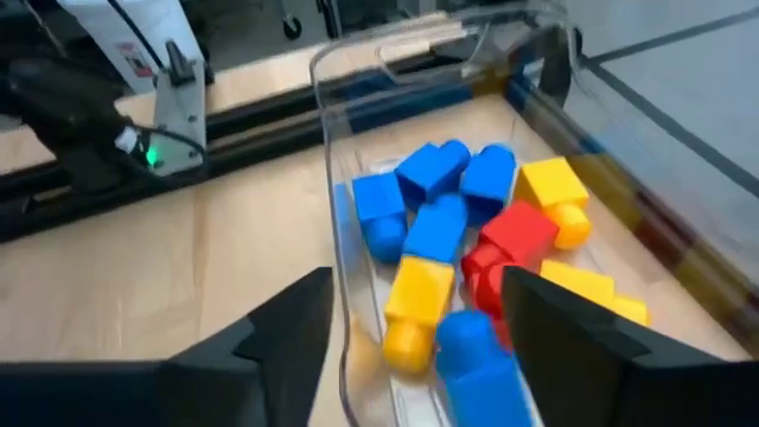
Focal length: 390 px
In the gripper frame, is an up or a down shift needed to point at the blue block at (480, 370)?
down
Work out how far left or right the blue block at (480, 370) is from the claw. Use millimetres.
right: 33 mm
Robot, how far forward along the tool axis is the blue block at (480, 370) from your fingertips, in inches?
around 1.4 in
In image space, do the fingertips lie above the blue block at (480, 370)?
yes
